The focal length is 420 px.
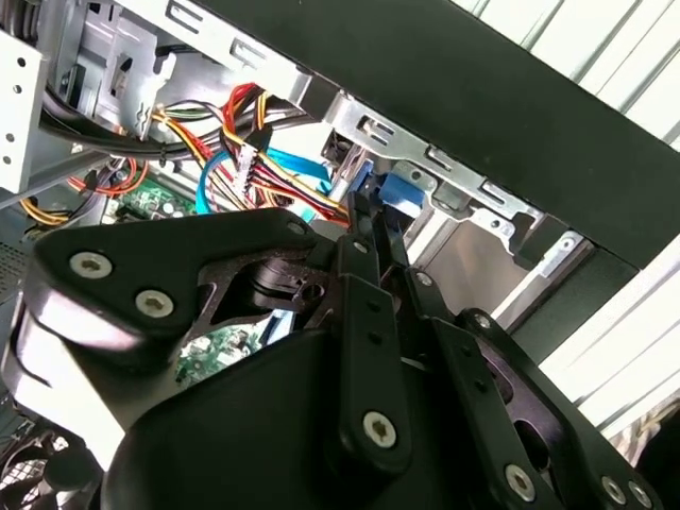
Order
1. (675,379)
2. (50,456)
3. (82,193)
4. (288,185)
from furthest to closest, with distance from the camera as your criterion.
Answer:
(675,379) → (50,456) → (82,193) → (288,185)

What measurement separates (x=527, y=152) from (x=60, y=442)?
1.360 ft

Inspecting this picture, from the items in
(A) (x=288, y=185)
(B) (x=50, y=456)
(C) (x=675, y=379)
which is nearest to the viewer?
(A) (x=288, y=185)

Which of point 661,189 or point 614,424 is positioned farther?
point 614,424

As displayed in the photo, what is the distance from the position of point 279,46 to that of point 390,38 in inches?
1.29

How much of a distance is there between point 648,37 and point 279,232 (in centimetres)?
28.9

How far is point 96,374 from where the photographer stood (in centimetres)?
6.7

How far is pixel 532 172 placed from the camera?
0.13 m

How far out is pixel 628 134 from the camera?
125 millimetres

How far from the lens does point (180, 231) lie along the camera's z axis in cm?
9.0

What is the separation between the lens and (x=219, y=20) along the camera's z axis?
12.6 centimetres

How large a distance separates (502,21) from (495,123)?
0.18m

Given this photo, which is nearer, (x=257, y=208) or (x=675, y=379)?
(x=257, y=208)

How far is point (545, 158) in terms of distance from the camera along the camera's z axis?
13.1cm

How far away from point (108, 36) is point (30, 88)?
0.529 ft

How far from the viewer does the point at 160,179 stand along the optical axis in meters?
0.33

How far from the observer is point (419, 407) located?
8.3cm

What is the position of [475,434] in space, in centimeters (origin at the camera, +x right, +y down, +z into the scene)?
(2.4, 3.1, 7.2)

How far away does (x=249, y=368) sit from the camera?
7.4 cm

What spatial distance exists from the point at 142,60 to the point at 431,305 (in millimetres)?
223

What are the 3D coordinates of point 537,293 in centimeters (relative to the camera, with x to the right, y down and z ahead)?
(7.5, 1.5, 15.7)

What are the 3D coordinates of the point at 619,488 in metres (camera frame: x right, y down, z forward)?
(0.055, 0.046, 0.081)
